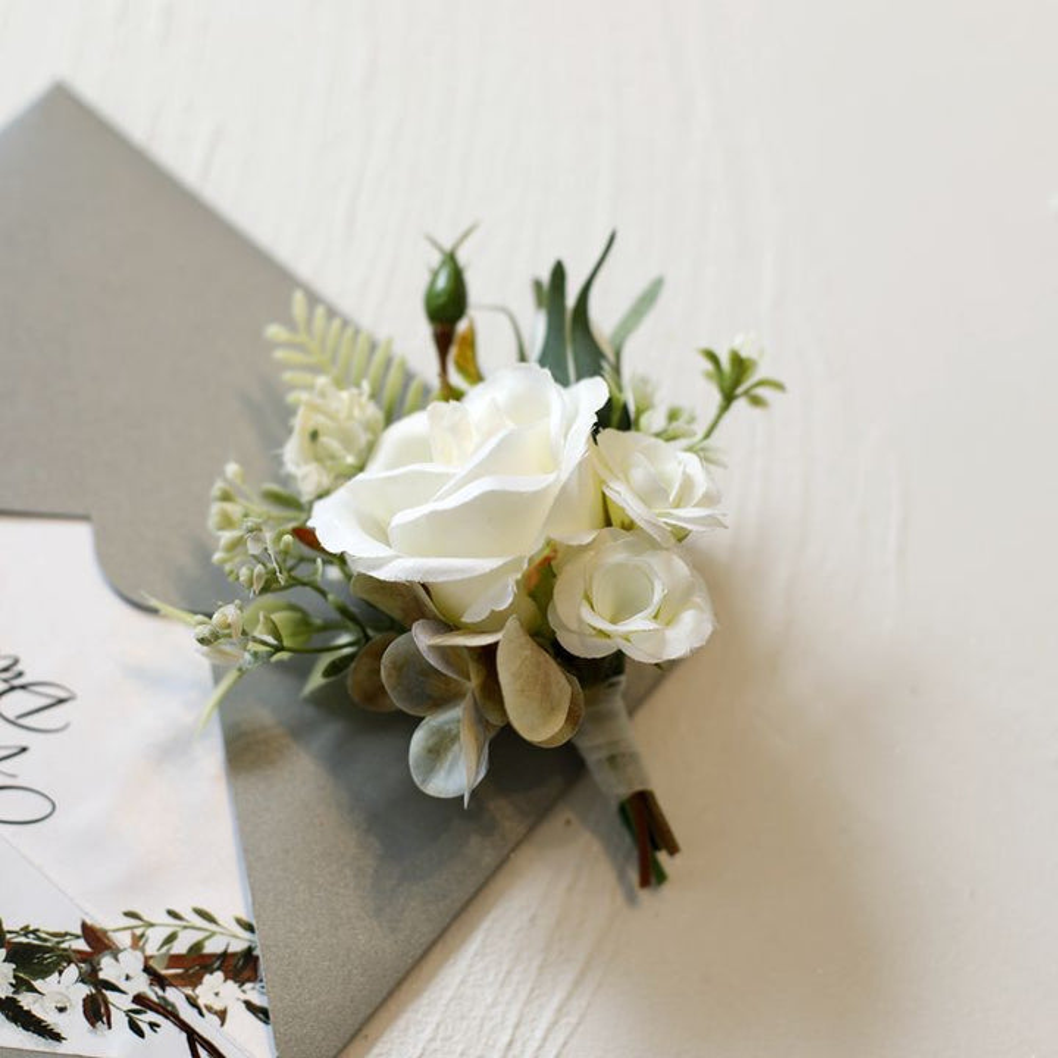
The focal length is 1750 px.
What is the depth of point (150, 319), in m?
0.39
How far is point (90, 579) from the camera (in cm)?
36.0
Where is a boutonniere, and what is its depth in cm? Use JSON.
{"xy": [481, 537], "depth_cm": 29.4}
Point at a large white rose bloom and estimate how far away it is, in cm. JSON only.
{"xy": [473, 491], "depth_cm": 28.8}
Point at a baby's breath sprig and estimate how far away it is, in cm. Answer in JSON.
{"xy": [256, 532], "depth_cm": 31.8}
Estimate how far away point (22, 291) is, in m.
0.39
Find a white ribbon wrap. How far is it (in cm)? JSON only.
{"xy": [610, 741], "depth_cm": 33.8}
